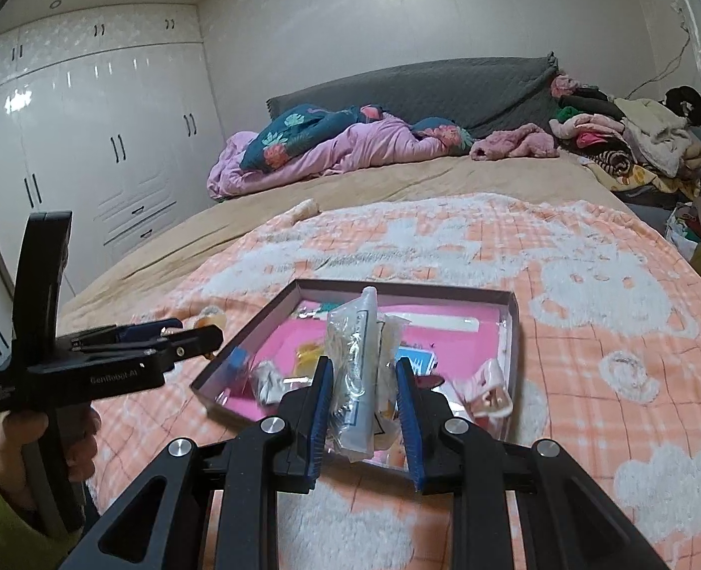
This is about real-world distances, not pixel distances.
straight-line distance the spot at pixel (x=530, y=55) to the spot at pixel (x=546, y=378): 2.23m.
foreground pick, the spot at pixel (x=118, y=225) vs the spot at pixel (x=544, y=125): The spot at pixel (x=544, y=125).
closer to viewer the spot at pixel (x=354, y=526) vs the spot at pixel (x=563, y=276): The spot at pixel (x=354, y=526).
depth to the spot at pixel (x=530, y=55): 1.36m.
